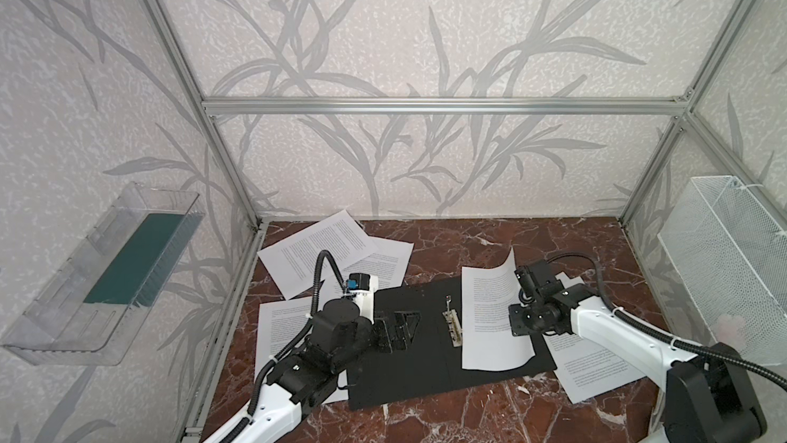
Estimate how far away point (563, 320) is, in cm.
65.0
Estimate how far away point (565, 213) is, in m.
1.28
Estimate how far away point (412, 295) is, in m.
1.07
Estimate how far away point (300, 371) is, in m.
0.58
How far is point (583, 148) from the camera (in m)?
1.09
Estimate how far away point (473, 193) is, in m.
1.21
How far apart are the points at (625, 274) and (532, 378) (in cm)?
44.0
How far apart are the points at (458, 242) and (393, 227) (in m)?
0.21
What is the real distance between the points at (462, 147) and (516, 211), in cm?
31.0
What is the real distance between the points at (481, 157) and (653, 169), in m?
0.48
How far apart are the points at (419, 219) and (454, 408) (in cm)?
58.5
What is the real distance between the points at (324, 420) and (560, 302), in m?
0.57
